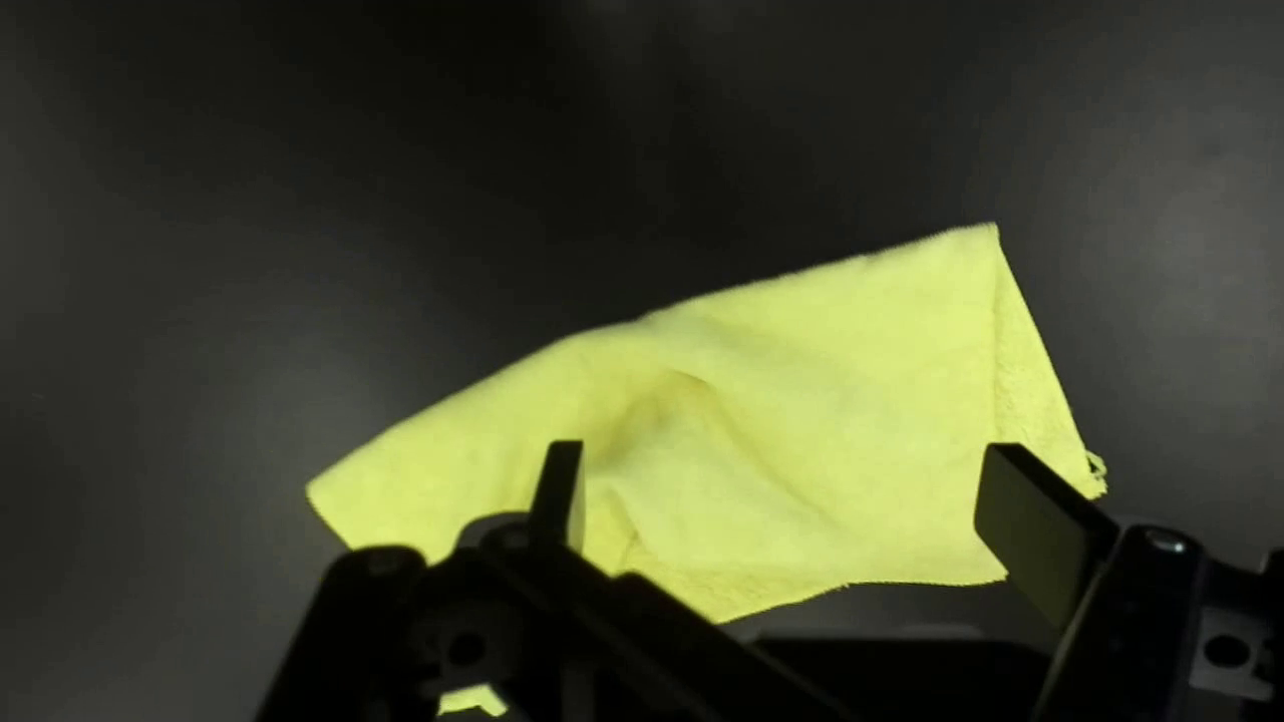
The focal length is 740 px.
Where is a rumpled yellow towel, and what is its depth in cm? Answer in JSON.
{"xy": [782, 401], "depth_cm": 34.2}
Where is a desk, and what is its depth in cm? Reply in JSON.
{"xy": [300, 250], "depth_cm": 38.4}
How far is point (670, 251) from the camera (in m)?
0.357
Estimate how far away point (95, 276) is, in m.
0.403
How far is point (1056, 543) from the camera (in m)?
0.130
